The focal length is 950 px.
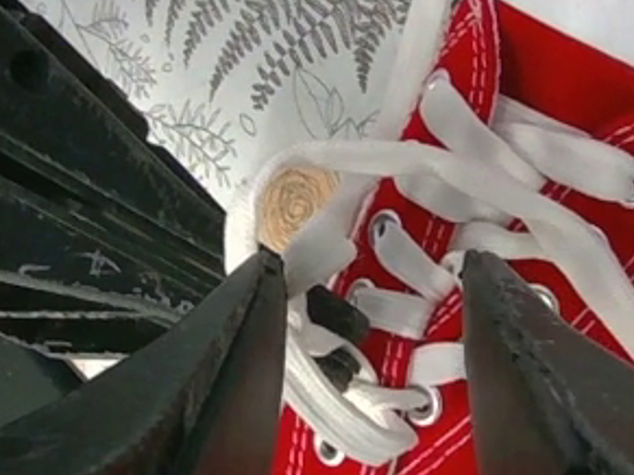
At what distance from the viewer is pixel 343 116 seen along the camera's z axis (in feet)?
0.92

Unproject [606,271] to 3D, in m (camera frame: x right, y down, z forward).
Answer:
(0.055, 0.006, 0.176)

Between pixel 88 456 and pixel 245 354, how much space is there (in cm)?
4.1

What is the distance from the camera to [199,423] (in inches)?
3.57

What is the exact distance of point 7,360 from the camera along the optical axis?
0.42m

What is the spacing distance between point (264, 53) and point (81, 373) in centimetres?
16.6

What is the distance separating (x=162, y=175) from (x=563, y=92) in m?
0.08

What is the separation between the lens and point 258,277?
13.3cm

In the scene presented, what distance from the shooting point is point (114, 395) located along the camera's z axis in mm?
92

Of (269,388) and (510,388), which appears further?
(269,388)

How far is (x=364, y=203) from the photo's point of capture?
19.7cm

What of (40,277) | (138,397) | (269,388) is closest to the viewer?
(138,397)

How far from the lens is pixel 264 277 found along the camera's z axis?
0.14m

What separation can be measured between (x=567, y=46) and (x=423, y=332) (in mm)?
65

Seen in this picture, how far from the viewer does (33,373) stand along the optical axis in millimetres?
403

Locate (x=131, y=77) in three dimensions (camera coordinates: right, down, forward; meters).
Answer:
(-0.068, -0.059, 0.348)

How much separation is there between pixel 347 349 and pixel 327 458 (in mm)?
30

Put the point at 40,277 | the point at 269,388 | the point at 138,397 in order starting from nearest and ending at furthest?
the point at 138,397 → the point at 269,388 → the point at 40,277

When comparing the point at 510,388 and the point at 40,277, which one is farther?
the point at 40,277

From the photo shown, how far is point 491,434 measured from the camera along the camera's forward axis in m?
0.12

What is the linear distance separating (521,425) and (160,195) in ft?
0.33

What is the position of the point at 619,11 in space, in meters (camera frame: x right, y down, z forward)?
(0.057, -0.042, 0.170)
